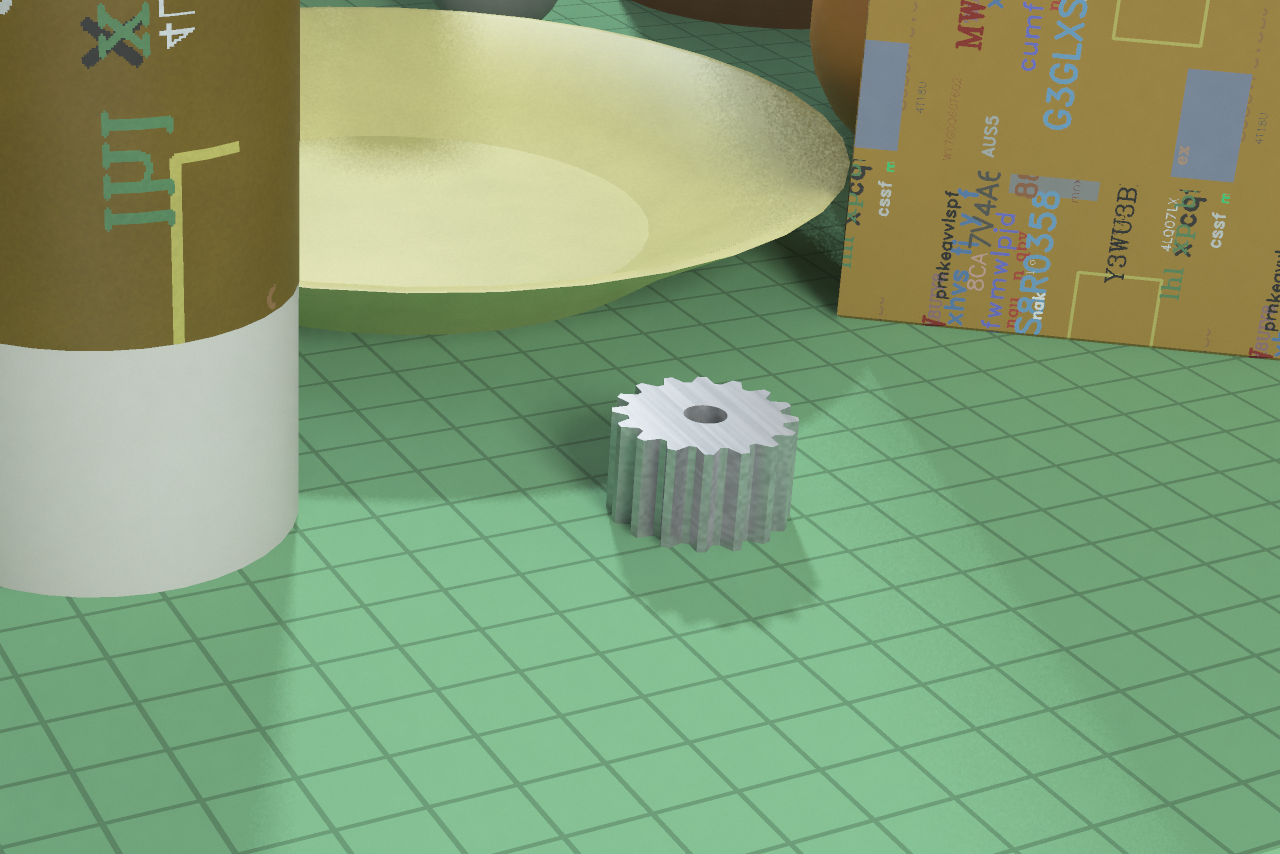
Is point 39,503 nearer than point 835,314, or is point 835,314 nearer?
point 39,503

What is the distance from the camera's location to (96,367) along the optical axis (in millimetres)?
338

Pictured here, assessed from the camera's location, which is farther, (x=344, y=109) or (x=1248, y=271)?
(x=344, y=109)

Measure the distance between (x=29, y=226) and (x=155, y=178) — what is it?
0.061ft

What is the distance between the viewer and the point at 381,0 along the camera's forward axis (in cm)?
67.3

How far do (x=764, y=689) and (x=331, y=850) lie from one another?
7.3 cm

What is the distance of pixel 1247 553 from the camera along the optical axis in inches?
15.37

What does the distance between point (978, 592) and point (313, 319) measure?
0.14 metres

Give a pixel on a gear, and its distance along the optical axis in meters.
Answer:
[701,463], 0.373 meters

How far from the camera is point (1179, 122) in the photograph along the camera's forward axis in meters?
0.45

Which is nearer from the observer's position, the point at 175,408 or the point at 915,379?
the point at 175,408

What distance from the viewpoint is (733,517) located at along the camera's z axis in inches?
14.86

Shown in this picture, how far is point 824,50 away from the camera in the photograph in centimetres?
54.5

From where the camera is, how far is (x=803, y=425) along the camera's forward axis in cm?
42.6

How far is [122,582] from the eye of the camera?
0.35 meters

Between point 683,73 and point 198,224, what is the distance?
23.4 centimetres

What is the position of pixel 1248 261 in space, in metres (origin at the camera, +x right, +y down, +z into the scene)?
(0.118, -0.032, 0.459)

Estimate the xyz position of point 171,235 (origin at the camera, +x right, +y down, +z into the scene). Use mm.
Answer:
(-66, -27, 334)
